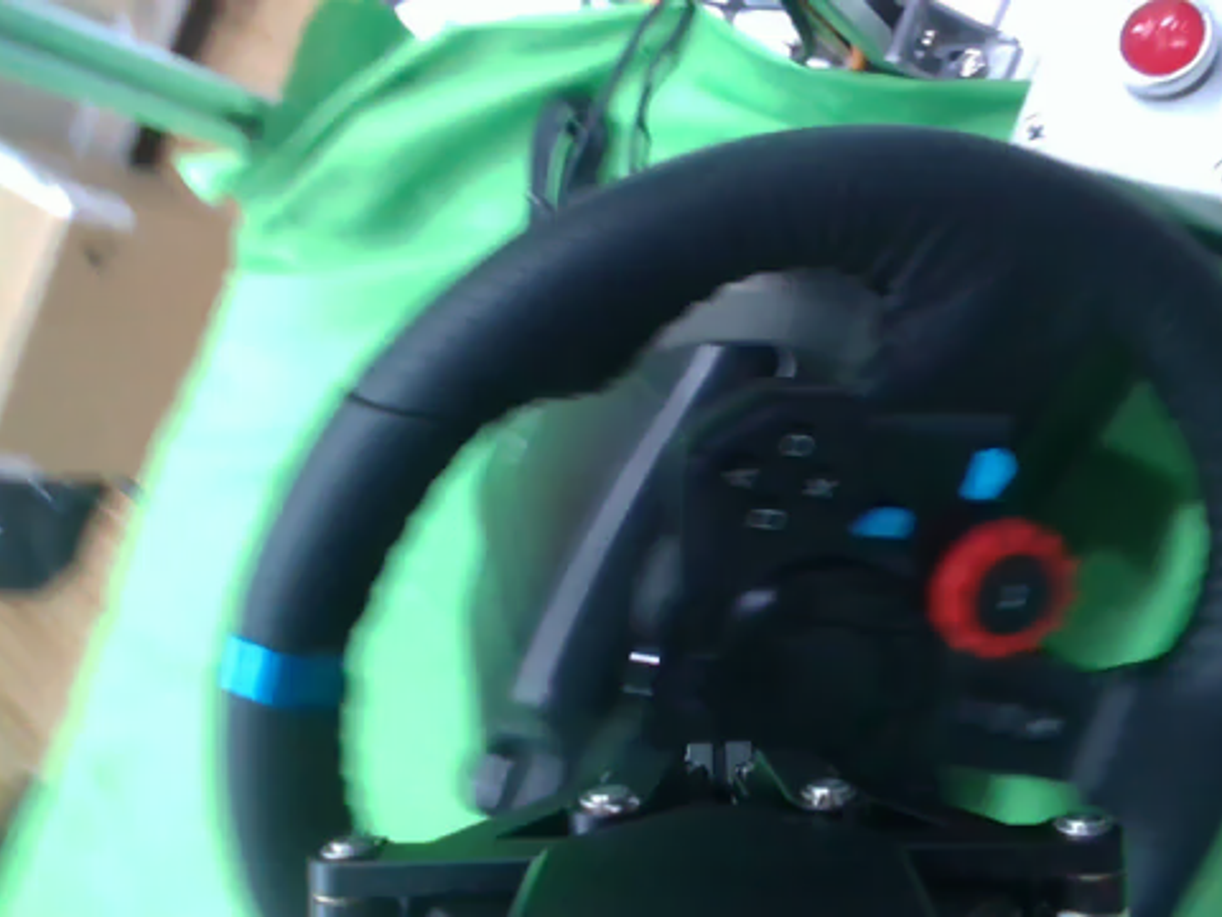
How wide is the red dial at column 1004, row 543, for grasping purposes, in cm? Somewhere near 3.8 centimeters.
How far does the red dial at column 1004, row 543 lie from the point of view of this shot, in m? I'd say 0.286 meters.
